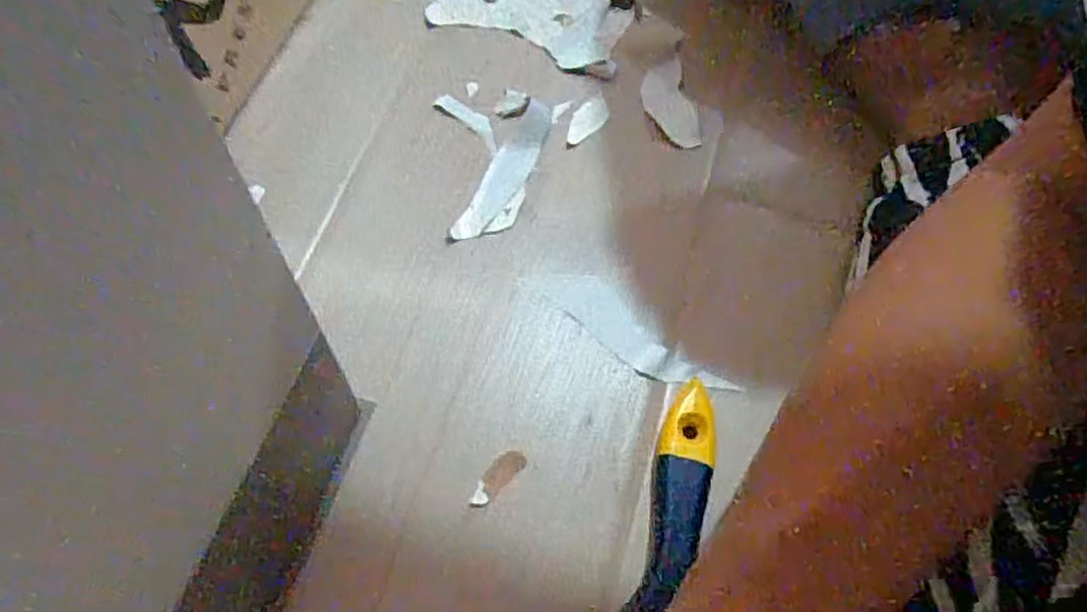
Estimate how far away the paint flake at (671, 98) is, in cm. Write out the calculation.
Opposite edges: (656, 65), (689, 149)
Actual size ≈ 5.6 cm
Apparent size = √((689 - 656)² + (149 - 65)²) = 90 px
Focal length ≈ 720 px
Depth = focal length · actual size / apparent size = 720 · 5.6 / 90 = 44.8 cm
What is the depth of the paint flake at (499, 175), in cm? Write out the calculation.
Opposite edges: (451, 97), (452, 240)
Actual size ≈ 8.4 cm
Apparent size = √((452 - 451)² + (240 - 97)²) = 143 px
Depth = focal length · actual size / apparent size = 720 · 8.4 / 143 = 42.3 cm
